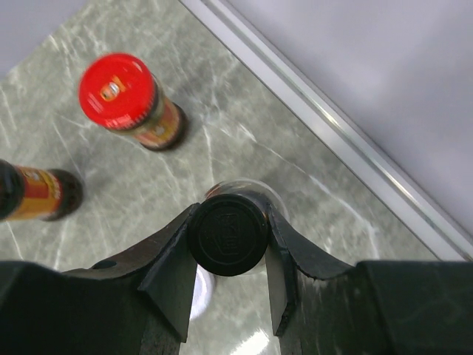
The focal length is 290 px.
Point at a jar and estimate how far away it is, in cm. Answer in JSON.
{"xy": [122, 97], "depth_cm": 24.1}
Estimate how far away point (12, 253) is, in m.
0.377
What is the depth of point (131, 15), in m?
0.400
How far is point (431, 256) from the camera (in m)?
0.337
